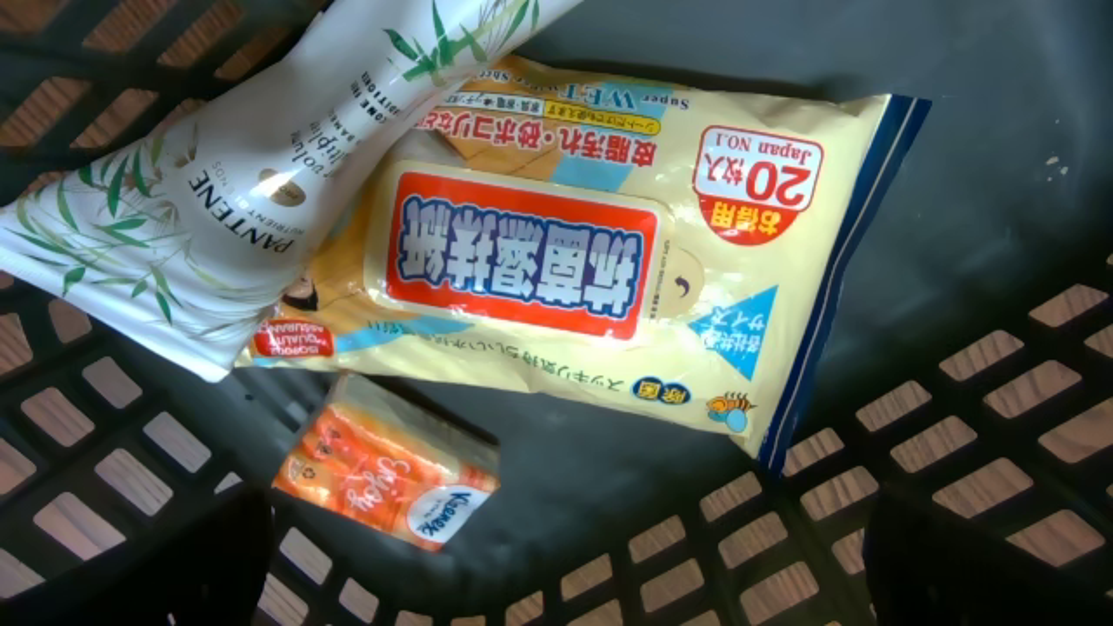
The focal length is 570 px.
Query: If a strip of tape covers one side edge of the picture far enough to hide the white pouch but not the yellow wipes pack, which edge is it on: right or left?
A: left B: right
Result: A
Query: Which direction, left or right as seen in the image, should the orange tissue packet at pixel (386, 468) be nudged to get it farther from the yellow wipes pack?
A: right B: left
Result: B
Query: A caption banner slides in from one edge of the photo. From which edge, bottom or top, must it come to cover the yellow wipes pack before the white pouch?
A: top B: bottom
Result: B
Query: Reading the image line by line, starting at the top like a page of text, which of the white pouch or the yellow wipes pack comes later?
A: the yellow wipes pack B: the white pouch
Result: A
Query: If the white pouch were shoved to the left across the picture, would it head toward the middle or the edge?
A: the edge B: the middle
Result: A
